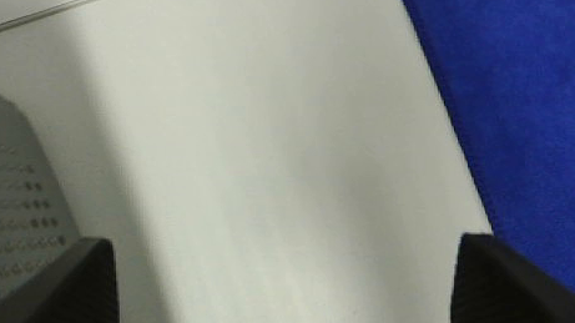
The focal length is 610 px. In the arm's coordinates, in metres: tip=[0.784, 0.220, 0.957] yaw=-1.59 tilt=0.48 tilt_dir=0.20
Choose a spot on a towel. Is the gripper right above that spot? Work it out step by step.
Towel: at (560, 84)
Where the gripper would land: (317, 217)
Error right in the picture ≈ 0.133 m
Error up in the picture ≈ 0.076 m
Picture right, in the arm's axes = (cos(yaw), sin(yaw)) = (cos(-1.59), sin(-1.59)) = (-0.019, -1.000)
Picture up, in the arm's axes = (-sin(yaw), cos(yaw)) = (1.000, -0.019)
Move = error right · picture right + error up · picture up = 0.133 · (-0.019, -1.000) + 0.076 · (1.000, -0.019) = (0.073, -0.134) m
Goal = tip + move = (0.784, 0.220) + (0.073, -0.134) = (0.857, 0.086) m
Distance to move = √(0.073² + (-0.134)²) = 0.153 m
Lined up (within 0.02 m)? 0.153 ≥ 0.02, so no
